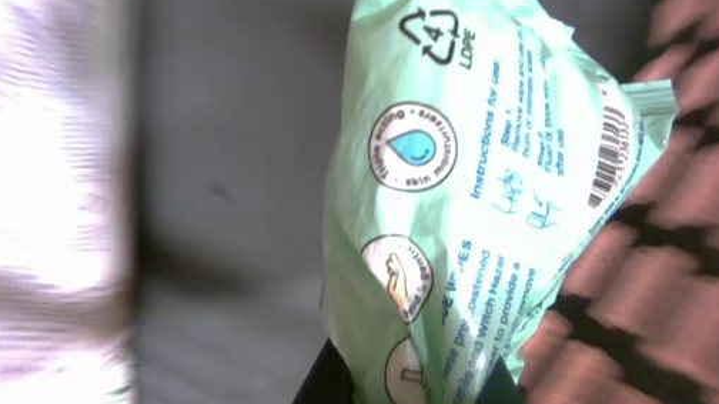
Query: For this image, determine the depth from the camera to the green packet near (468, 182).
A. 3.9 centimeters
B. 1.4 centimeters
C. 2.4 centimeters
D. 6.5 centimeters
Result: D
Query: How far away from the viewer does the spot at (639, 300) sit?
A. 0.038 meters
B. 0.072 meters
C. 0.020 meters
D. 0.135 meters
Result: D
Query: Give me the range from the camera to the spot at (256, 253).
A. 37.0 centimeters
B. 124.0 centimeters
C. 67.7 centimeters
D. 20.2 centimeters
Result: D
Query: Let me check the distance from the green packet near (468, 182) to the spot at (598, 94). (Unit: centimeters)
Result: 3.0 centimeters
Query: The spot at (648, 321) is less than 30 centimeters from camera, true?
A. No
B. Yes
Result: B
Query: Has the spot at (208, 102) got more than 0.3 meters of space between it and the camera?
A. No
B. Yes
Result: A
